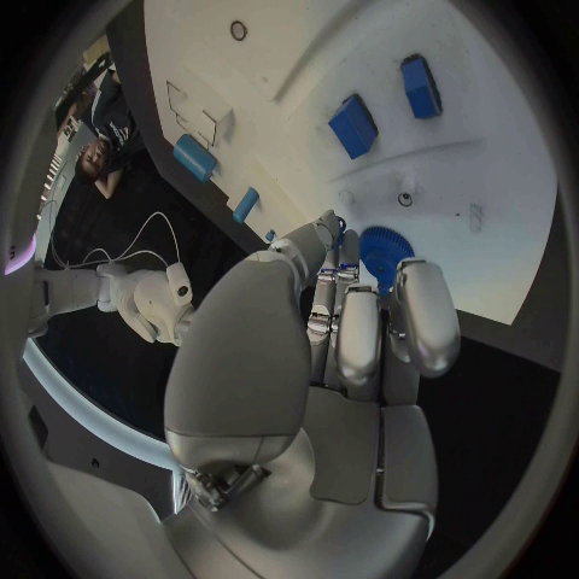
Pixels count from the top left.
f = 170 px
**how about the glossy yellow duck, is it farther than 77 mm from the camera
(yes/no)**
I don't see any glossy yellow duck in this image.

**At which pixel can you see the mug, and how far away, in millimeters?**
This photo doesn't show any mug.

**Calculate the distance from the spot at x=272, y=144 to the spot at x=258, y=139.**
16 mm

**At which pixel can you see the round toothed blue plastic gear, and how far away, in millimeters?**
x=385, y=253, 139 mm

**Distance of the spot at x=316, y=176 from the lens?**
127 mm

